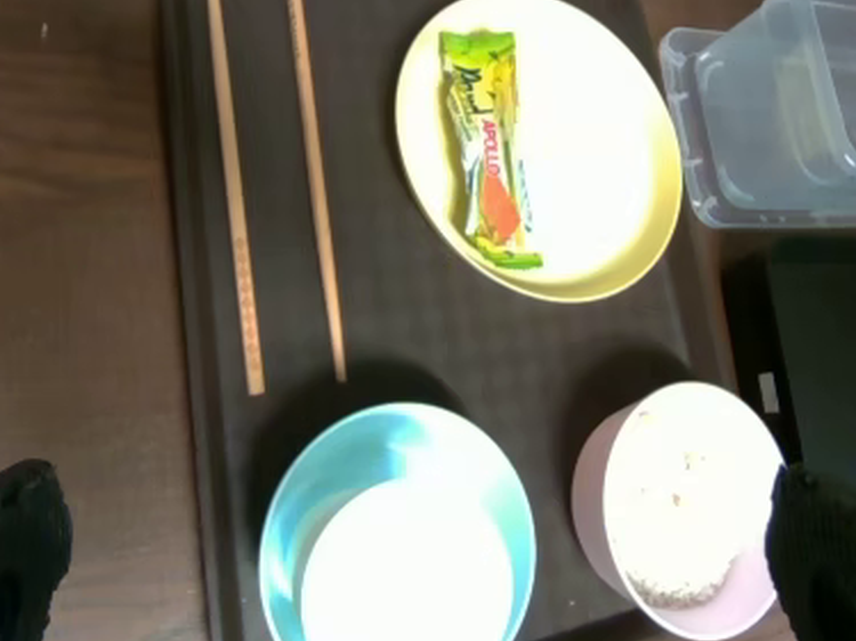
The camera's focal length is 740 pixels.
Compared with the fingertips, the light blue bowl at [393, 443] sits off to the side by 0.6 cm left.
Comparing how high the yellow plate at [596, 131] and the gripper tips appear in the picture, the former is higher.
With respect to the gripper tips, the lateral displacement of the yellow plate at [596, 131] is 11.4 cm right.
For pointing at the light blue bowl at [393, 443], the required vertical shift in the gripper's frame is down.
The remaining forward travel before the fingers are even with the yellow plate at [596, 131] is 36.8 cm.
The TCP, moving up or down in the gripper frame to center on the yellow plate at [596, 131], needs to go 6.5 cm down.
